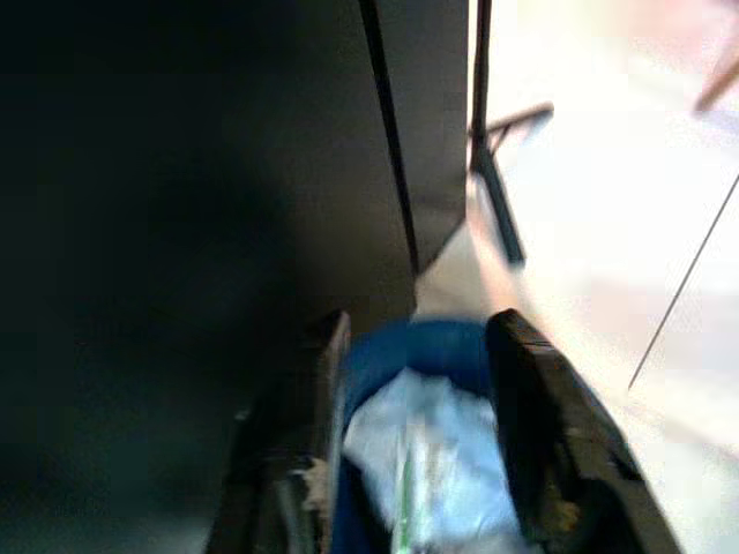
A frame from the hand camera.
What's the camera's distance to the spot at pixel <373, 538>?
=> 0.484 meters
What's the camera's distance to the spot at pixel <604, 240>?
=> 0.770 meters
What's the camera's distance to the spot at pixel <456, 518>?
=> 0.488 meters
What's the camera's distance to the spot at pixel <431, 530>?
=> 0.487 meters
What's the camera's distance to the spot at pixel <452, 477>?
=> 0.497 meters
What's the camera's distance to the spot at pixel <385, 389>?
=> 0.522 meters
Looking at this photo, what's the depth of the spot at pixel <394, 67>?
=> 0.431 meters
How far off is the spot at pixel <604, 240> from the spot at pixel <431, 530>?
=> 0.533 meters
